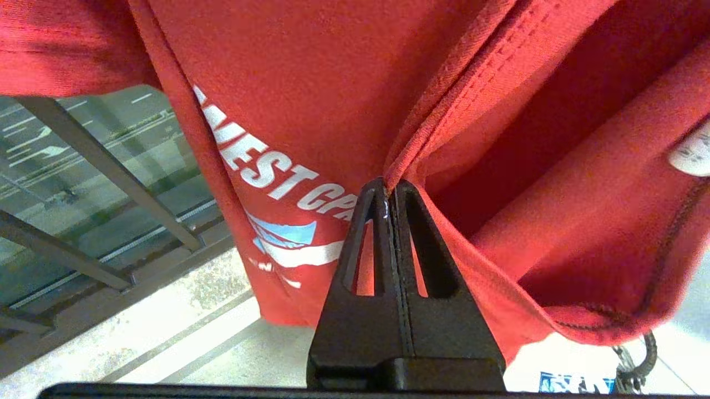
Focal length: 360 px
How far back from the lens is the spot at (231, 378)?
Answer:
about 81.4 cm
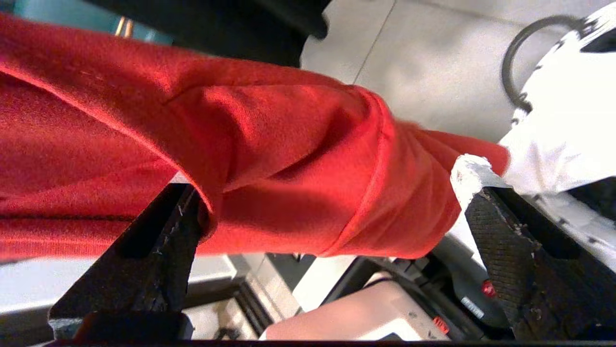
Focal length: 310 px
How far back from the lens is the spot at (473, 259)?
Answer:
about 55.8 cm
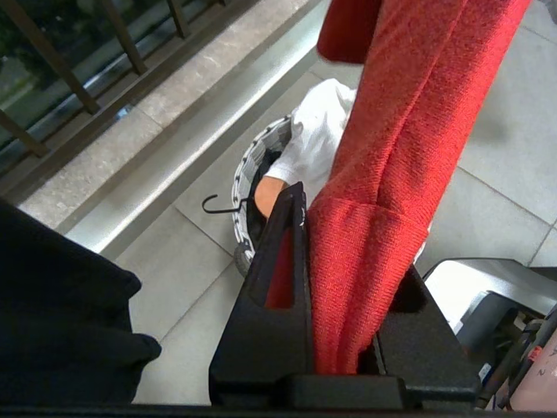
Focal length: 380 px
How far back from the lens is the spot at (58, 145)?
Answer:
about 74.1 cm
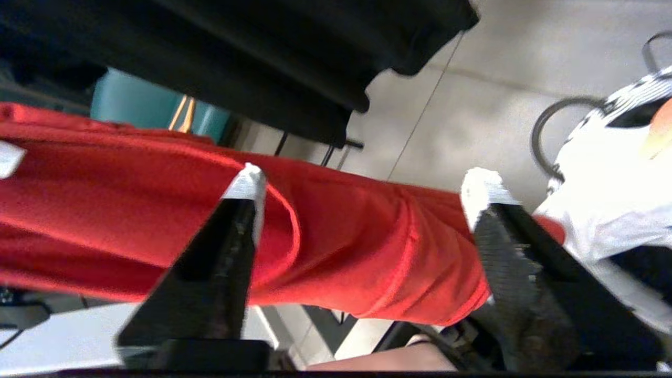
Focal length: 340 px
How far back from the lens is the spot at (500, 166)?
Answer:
about 92.1 cm
